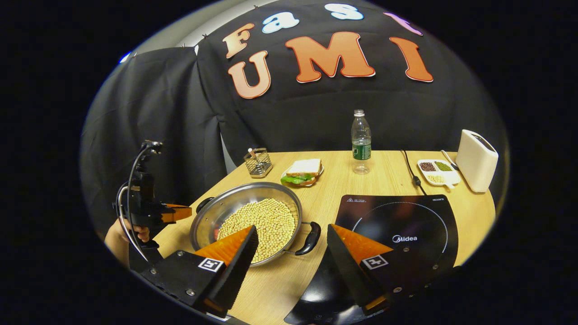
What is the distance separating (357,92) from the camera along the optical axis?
0.492m

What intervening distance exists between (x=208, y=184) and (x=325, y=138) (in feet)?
2.635

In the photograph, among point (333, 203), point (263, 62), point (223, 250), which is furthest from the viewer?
point (263, 62)

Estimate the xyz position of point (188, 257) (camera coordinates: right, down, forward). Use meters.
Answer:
(-0.069, 0.070, 0.059)

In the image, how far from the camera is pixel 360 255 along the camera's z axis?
0.252ft

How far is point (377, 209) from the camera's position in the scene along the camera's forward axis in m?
0.232

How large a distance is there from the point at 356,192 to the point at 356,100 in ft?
1.454

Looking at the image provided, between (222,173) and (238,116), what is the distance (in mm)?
424

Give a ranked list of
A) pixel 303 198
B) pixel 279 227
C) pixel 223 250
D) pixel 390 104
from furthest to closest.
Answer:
pixel 390 104
pixel 303 198
pixel 279 227
pixel 223 250

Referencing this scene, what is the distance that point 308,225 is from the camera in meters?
0.295

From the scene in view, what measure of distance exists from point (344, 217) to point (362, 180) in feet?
0.672

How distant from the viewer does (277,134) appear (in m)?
0.779

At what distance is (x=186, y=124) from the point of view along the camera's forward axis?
723 millimetres

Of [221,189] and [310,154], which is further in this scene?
[310,154]

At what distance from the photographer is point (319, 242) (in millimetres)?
250

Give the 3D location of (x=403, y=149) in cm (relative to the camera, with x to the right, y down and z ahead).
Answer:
(53.1, -9.3, 52.7)

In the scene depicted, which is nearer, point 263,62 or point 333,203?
point 333,203

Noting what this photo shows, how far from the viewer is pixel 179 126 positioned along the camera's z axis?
0.686 meters

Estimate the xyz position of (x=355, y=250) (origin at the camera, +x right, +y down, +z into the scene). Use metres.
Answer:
(0.049, 0.073, 0.086)

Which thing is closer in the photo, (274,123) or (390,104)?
(390,104)

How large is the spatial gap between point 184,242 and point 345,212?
44.7 cm

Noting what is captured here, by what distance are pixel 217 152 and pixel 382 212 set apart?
95.9 centimetres

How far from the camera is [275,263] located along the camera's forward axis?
0.220m
